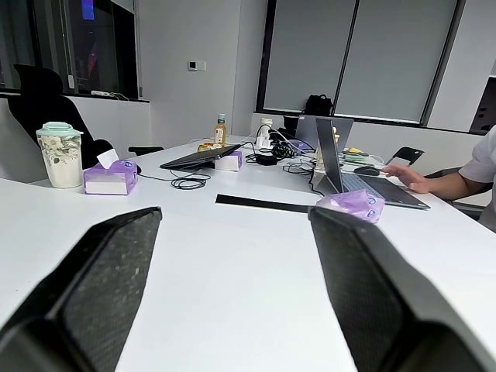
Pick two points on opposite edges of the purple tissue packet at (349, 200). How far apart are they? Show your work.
Actual size ≈ 12.1 cm
Edges: (332, 195), (381, 210)
Size in pixels = √((381 - 332)² + (210 - 195)²) = 51 px
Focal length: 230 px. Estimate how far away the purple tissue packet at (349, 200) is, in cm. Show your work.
Distance from the camera = focal length × actual size / size in pixels = 230 × 12.1 / 51 = 54.6 cm
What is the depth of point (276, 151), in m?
1.246
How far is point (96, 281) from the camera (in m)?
0.061
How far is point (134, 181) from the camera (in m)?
0.641
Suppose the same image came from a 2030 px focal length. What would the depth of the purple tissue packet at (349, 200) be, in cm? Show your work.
Distance from the camera = focal length × actual size / size in pixels = 2030 × 12.1 / 51 = 481.6 cm
